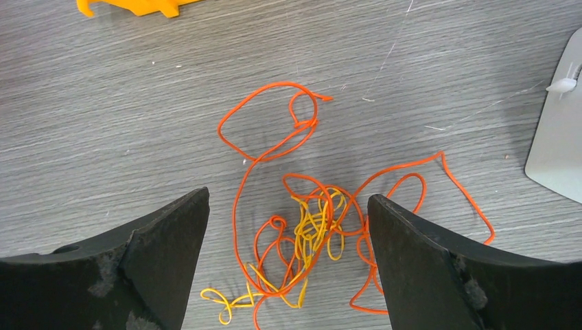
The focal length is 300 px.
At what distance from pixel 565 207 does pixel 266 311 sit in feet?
0.655

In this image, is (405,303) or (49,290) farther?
(405,303)

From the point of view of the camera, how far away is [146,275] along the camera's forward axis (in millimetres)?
89

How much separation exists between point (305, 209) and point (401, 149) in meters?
0.075

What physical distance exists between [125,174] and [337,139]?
0.526 feet

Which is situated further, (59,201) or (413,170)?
(59,201)

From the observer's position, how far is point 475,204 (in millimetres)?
186

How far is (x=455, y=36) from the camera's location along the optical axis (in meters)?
0.198

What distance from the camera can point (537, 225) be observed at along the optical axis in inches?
7.14

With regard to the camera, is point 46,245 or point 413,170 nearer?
point 413,170

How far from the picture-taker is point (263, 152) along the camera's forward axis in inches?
8.26

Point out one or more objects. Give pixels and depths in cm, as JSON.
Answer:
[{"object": "grey table", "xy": [103, 103], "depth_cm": 23.2}]

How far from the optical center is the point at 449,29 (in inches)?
7.84

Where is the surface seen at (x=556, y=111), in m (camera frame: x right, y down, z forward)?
(0.157, -0.032, 0.175)

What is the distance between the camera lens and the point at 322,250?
200 mm

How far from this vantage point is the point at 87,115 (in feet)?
0.766

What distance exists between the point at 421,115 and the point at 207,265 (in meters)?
0.179

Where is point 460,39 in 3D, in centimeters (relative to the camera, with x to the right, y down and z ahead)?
(11.3, -8.5, 19.8)
